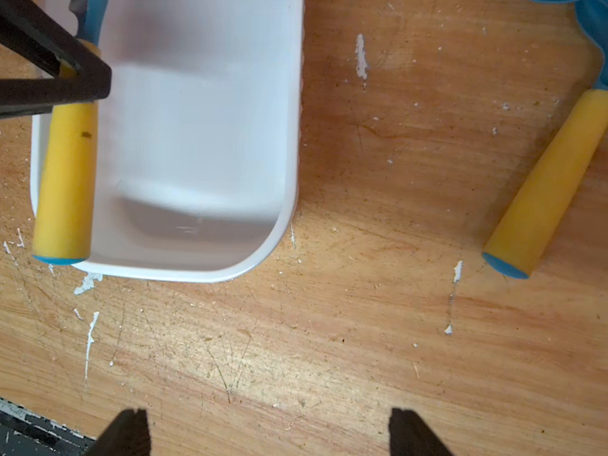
> A hand reaching in from which edge of the photo is more likely to knock the shallow white plastic tub at <203, 21>, left or right?
left
> Would you disagree or agree with calling it a mistake to say the yellow handle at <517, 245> is left of the gripper from the camera's view?
agree
